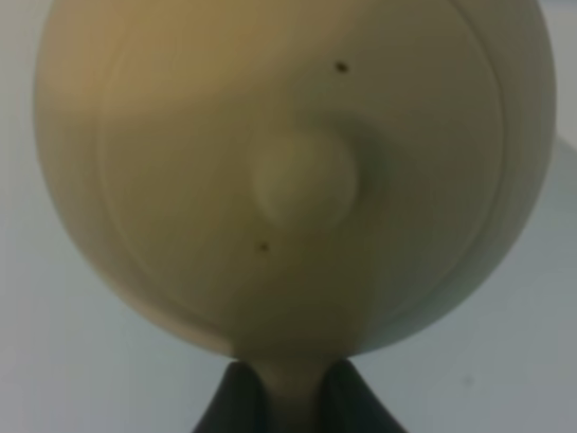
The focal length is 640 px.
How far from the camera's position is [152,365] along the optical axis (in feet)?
0.897

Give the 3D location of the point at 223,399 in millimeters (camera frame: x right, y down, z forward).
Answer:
(-10, 29, 101)

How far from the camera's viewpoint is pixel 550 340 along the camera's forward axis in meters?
0.285

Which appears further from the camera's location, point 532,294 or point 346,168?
point 532,294

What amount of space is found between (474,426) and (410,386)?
0.036 metres

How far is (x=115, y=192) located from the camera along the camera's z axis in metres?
0.093

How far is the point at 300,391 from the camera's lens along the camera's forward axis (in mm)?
106

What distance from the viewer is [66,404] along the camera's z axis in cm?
26.9

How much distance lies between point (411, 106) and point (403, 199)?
0.045 ft

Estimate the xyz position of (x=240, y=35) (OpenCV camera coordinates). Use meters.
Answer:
(-0.006, -0.024, 0.085)

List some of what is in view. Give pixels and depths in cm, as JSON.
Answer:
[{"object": "brown teapot", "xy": [298, 160], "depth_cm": 8.9}]

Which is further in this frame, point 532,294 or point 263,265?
point 532,294

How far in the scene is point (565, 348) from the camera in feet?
0.940

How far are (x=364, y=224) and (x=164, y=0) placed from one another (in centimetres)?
4.2

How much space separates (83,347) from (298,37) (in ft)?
0.701

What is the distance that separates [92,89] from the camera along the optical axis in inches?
3.57

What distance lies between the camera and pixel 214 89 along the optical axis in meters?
0.088
